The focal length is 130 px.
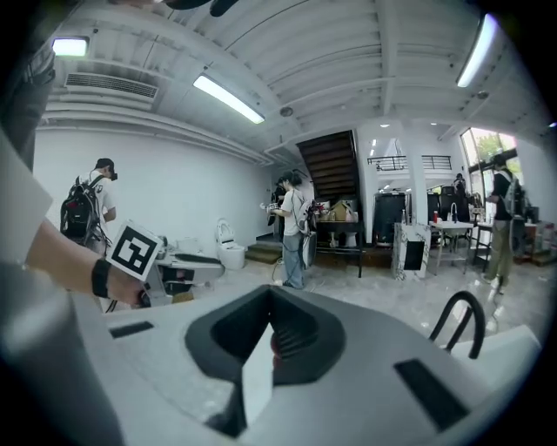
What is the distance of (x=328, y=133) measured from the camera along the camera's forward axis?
7.707 feet

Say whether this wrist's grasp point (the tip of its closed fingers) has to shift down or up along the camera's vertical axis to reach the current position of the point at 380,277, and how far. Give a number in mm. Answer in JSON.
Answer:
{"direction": "down", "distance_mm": 807}

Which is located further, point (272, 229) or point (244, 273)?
point (272, 229)

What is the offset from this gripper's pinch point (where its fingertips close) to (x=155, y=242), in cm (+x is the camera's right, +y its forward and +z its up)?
(-16.6, 4.3, 2.3)

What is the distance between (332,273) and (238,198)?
2.60 m

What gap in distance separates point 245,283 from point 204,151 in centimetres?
267.1

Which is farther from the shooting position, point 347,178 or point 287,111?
point 347,178

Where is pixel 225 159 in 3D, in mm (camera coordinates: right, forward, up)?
(-1154, 2797, 1445)

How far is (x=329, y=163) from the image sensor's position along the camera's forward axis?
3226 millimetres

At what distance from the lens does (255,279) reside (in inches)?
80.65

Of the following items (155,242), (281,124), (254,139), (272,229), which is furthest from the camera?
(272,229)

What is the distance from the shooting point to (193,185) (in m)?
2.21

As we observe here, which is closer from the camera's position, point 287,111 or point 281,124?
point 287,111

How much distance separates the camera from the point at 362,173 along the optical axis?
241.7 cm

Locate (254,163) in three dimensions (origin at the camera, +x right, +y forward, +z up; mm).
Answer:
(-583, 3481, 1639)

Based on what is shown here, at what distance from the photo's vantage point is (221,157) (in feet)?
8.84

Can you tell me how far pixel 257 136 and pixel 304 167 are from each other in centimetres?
229.4

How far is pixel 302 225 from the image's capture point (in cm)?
154.3

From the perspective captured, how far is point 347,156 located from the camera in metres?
2.91

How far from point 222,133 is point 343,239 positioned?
136.05 inches

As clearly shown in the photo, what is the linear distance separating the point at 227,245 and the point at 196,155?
192.1 cm

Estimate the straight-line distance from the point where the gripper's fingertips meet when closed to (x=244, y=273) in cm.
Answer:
241.1

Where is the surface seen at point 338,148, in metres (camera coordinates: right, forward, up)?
(1.559, 2.802, 1.800)

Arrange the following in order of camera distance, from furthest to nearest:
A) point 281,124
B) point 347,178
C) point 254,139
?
point 347,178 > point 254,139 > point 281,124

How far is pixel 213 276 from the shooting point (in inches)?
8.68

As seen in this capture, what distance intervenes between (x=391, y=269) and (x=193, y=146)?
4.29 meters

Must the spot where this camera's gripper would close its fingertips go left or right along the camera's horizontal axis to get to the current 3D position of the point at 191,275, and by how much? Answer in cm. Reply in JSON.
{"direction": "left", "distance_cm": 13.7}
